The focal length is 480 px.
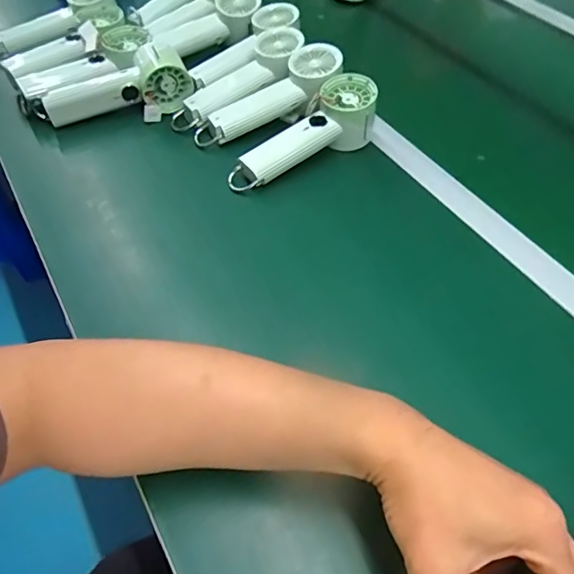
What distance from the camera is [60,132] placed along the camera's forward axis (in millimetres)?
586

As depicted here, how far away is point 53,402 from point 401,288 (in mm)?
348

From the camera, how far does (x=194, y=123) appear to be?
0.585m

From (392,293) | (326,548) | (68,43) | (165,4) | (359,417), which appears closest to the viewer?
(359,417)

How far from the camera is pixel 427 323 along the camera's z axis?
520 millimetres

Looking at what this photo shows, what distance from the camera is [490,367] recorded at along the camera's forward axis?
1.731 feet

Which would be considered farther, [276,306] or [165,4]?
[165,4]

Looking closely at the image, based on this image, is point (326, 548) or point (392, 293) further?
point (392, 293)

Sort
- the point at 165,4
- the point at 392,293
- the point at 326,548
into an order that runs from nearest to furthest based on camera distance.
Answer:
1. the point at 326,548
2. the point at 392,293
3. the point at 165,4

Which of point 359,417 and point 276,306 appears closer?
point 359,417

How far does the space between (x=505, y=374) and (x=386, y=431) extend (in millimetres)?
296

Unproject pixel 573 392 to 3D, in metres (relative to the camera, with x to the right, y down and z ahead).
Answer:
(0.291, 0.107, 0.511)

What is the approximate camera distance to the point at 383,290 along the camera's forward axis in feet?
1.672

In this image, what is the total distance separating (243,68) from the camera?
0.621 metres

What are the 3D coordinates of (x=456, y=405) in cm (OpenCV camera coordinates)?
(18.3, 12.9, 53.5)

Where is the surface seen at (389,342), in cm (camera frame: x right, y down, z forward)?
(10.9, 6.0, 52.5)

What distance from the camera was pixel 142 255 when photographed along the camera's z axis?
493mm

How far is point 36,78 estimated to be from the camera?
0.591 meters

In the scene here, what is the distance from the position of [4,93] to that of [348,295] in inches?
21.31

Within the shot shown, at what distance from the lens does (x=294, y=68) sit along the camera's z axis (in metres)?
0.586

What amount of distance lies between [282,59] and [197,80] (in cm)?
11.2

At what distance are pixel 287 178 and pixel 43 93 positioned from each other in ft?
1.035

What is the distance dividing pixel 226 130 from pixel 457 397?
403 mm
